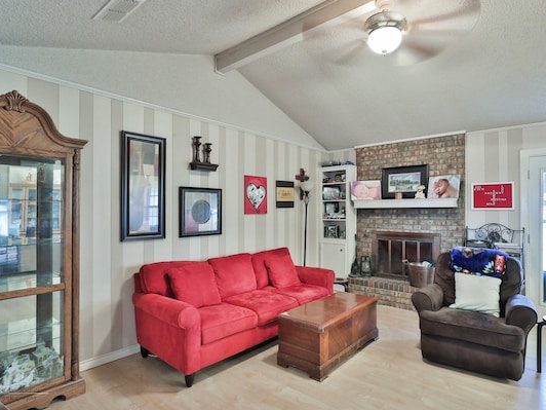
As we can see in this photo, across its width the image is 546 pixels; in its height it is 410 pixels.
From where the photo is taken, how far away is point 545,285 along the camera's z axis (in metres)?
3.86

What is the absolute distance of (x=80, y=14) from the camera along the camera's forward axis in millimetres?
2316

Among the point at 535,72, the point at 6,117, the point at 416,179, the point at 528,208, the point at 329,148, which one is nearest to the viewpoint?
the point at 6,117

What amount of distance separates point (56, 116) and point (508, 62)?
4165mm

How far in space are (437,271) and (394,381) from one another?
127 centimetres

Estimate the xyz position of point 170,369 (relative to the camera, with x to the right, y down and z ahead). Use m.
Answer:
(-0.89, 1.45, 2.98)

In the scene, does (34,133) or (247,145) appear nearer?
(34,133)

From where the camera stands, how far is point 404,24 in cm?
243

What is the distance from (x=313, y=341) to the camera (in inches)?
108

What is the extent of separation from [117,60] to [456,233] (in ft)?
15.0

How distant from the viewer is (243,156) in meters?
4.45

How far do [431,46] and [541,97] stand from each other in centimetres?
149

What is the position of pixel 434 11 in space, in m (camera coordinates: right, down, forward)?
(1.36, -1.62, 2.67)

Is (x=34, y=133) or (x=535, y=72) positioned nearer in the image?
(x=34, y=133)

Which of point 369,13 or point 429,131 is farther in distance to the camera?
point 429,131

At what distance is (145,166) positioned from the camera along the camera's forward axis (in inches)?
134

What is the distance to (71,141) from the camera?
2.56 meters

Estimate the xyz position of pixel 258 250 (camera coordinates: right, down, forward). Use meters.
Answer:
(-0.20, 0.63, 4.64)

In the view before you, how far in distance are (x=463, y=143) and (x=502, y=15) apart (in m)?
2.07

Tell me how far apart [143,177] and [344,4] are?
2.42 meters

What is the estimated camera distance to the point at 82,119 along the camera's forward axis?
9.91ft

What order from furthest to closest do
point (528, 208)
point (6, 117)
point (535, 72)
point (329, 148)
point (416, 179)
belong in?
point (329, 148), point (416, 179), point (528, 208), point (535, 72), point (6, 117)

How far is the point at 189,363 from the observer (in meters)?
2.60
